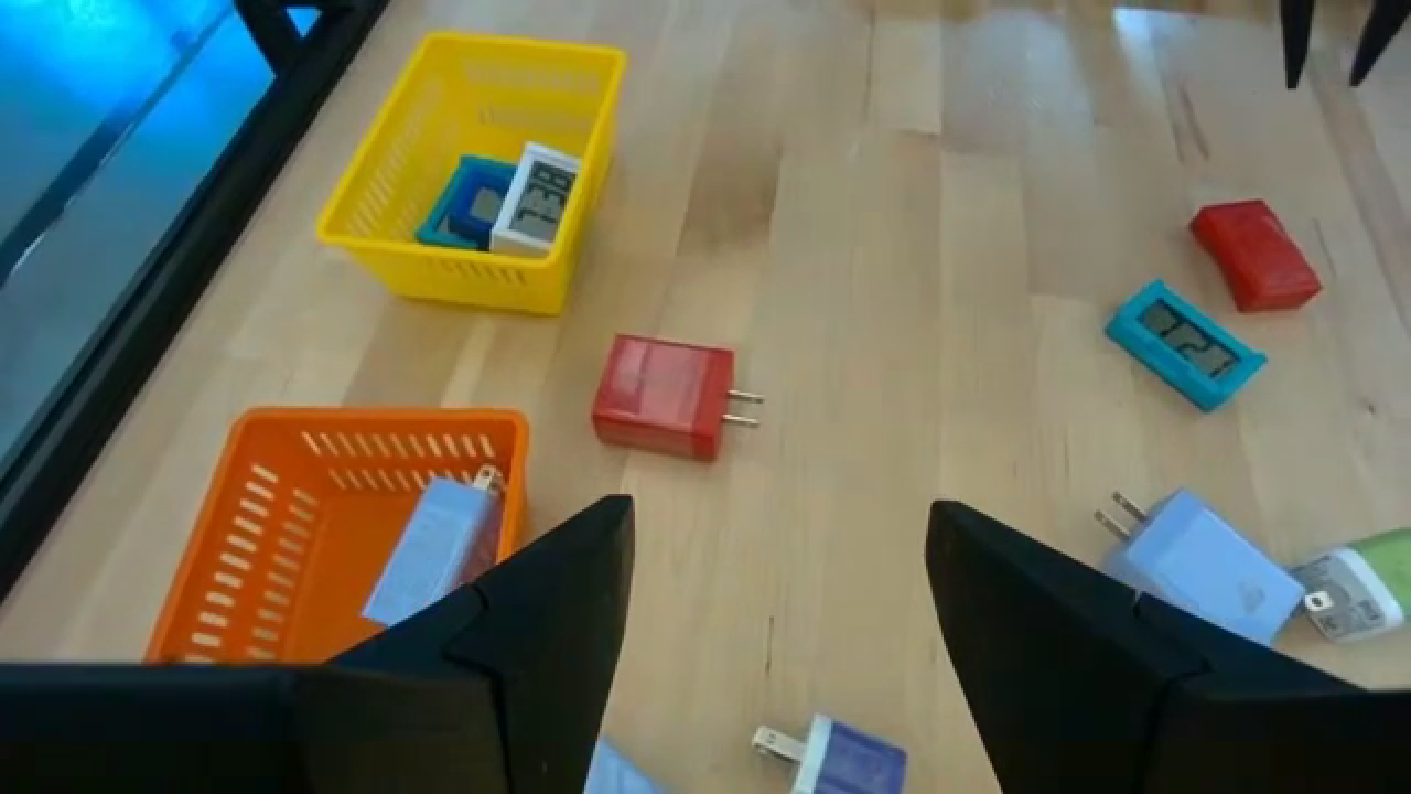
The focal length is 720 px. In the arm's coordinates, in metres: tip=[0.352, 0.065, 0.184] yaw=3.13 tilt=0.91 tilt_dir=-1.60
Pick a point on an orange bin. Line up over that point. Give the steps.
Orange bin: pixel (334, 530)
Going straight down, the gripper lands at: (735, 721)
Gap right in the image ≈ -0.172 m
Gap up in the image ≈ 0.075 m
Image right, in the arm's axes = (cos(yaw), sin(yaw)) = (cos(3.13), sin(3.13)) = (-1.000, 0.012)
Image up, in the arm's axes = (-sin(yaw), cos(yaw)) = (-0.012, -1.000)
Move = gap right × image right + gap up × image up = -0.172 × (-1.000, 0.012) + 0.075 × (-0.012, -1.000) = (0.171, -0.077) m
Goal = tip + move = (0.352, 0.065) + (0.171, -0.077) = (0.523, -0.012) m
Length of the move = √(0.171² + (-0.077)²) = 0.188 m
Lined up to begin with (within 0.02 m)? 0.188 ≥ 0.02, so no
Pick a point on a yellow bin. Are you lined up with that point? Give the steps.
Yellow bin: pixel (499, 93)
Going straight down, the gripper lands at: (735, 721)
Gap right in the image ≈ -0.131 m
Gap up in the image ≈ 0.327 m
Image right, in the arm's axes = (cos(yaw), sin(yaw)) = (cos(3.13), sin(3.13)) = (-1.000, 0.012)
Image up, in the arm's axes = (-sin(yaw), cos(yaw)) = (-0.012, -1.000)
Move = gap right × image right + gap up × image up = -0.131 × (-1.000, 0.012) + 0.327 × (-0.012, -1.000) = (0.127, -0.329) m
Goal = tip + move = (0.352, 0.065) + (0.127, -0.329) = (0.479, -0.264) m
Length of the move = √(0.127² + (-0.329)²) = 0.353 m
Lined up (within 0.02 m)? 0.353 ≥ 0.02, so no
